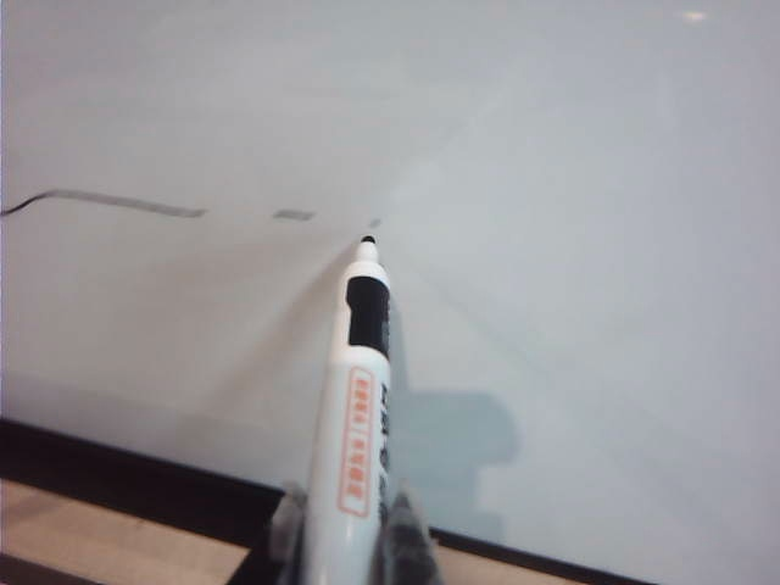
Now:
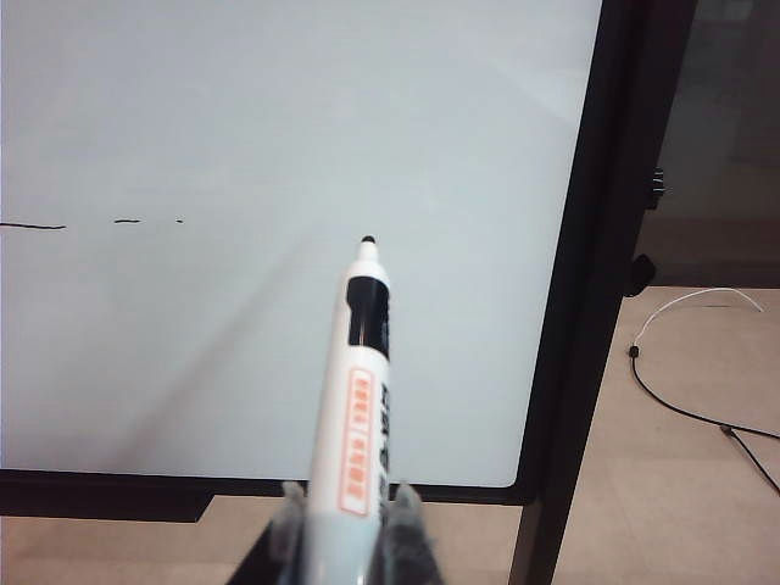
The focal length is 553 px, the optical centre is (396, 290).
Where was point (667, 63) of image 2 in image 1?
out of view
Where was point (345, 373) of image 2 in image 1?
moved
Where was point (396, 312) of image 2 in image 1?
[734, 398]
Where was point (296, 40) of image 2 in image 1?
out of view
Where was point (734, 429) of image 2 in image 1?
out of view
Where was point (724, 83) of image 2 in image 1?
out of view
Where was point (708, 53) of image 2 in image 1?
out of view
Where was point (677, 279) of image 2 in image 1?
out of view
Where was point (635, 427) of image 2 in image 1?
out of view
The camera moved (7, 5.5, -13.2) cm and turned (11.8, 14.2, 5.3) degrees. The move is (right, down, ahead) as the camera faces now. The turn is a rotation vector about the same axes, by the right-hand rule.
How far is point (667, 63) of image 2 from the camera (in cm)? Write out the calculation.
Match in image 1: out of view, so can't triangulate
Depth ≈ 24.6 cm
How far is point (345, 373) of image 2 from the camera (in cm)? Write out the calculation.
Match in image 1: it moved, so can't triangulate
Depth ≈ 12.0 cm
